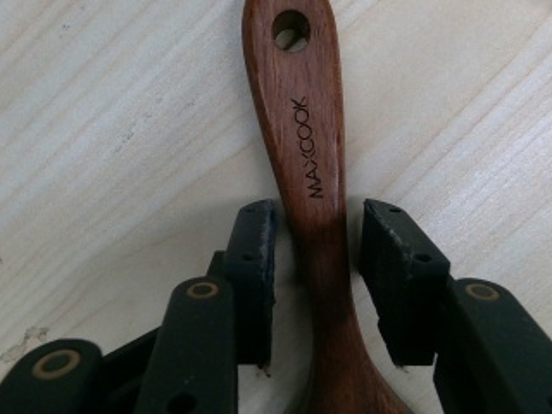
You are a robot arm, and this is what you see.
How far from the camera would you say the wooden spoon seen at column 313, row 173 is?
About 3.3 in.
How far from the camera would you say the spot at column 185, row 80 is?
About 4.1 in.
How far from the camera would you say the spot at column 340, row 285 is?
About 3.5 in.
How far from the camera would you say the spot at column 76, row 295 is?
About 4.5 in.
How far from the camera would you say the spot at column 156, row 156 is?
About 4.2 in.
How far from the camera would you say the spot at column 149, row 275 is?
About 4.4 in.
